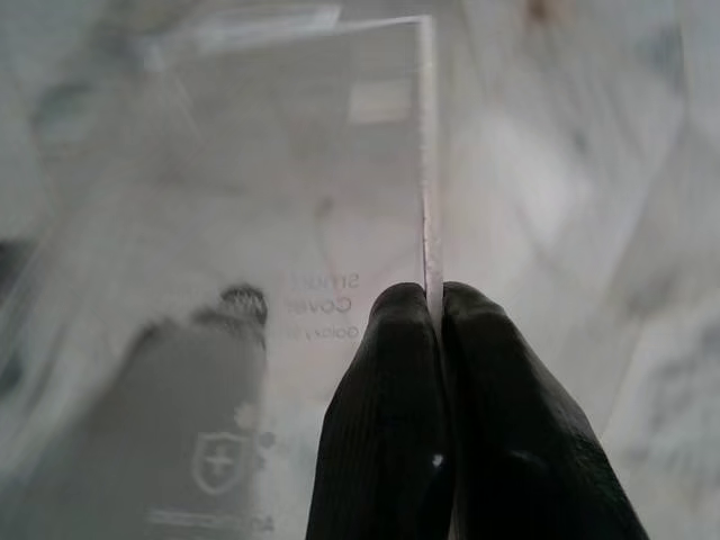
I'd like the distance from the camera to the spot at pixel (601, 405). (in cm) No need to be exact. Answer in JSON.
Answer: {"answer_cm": 70}
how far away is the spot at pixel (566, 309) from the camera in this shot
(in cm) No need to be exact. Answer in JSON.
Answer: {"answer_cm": 68}
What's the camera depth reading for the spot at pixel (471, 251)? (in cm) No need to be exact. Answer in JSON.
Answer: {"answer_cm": 66}
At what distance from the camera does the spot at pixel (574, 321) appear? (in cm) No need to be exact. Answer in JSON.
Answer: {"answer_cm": 68}
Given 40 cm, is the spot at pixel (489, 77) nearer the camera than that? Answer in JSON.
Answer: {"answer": false}
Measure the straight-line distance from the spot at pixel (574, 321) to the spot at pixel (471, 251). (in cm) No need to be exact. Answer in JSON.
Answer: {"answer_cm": 19}
